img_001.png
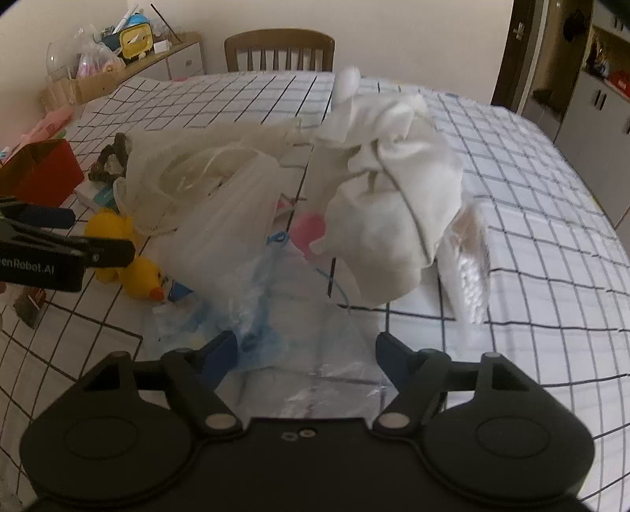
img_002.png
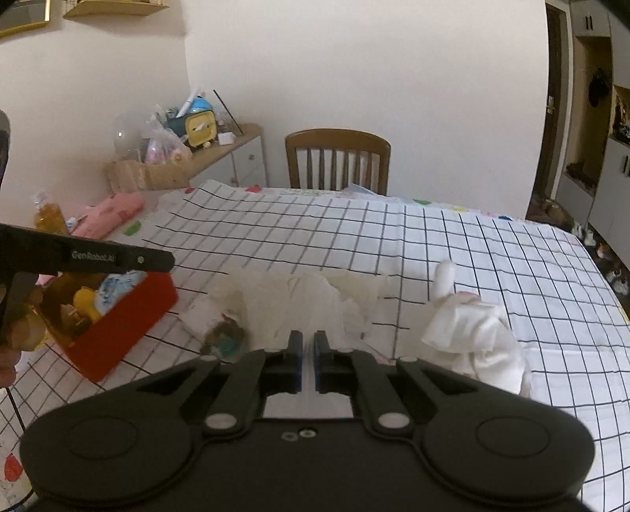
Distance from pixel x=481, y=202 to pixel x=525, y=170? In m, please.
0.287 metres.
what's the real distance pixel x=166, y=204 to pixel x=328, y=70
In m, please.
0.874 metres.
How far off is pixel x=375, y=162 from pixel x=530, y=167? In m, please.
0.768 metres.
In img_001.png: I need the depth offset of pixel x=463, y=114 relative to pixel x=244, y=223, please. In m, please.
0.211 metres.
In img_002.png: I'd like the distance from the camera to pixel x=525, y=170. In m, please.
1.035 metres.
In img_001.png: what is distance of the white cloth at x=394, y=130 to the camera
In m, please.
0.137 metres.
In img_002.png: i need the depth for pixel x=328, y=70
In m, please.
1.019 metres.
